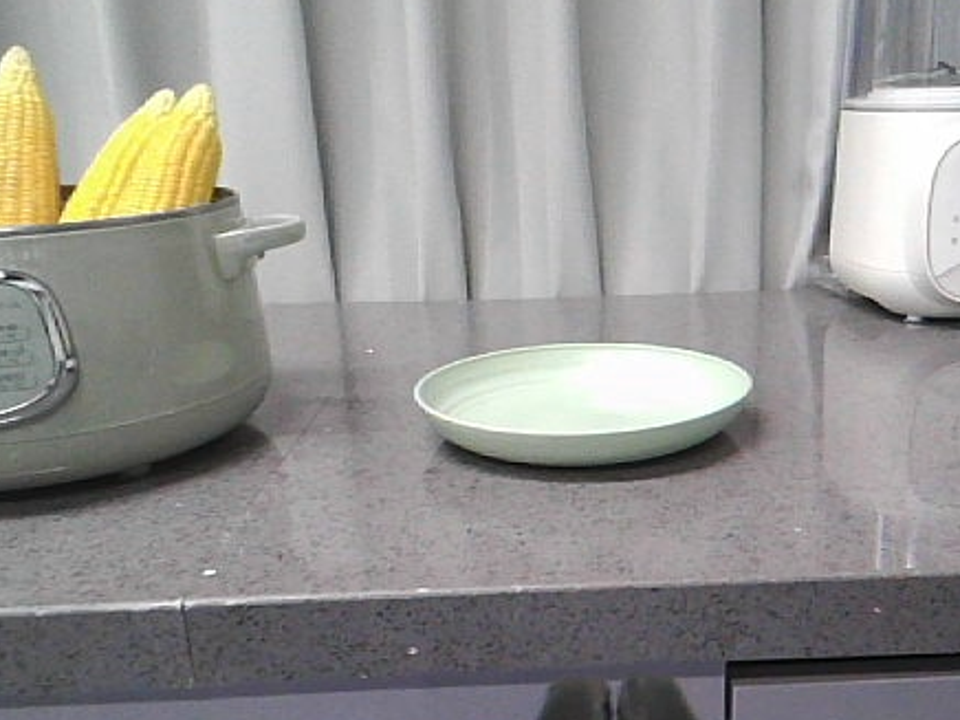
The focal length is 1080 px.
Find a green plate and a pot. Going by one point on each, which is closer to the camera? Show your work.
Green plate: pixel (555, 404), depth ≈ 67.1 cm
Pot: pixel (84, 348), depth ≈ 51.8 cm
Depths: 51.8 < 67.1
Closer to the camera: pot
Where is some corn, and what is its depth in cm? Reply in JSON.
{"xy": [16, 146], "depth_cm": 64.0}
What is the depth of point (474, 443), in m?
0.573
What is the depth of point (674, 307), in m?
0.986
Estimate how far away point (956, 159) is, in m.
0.812
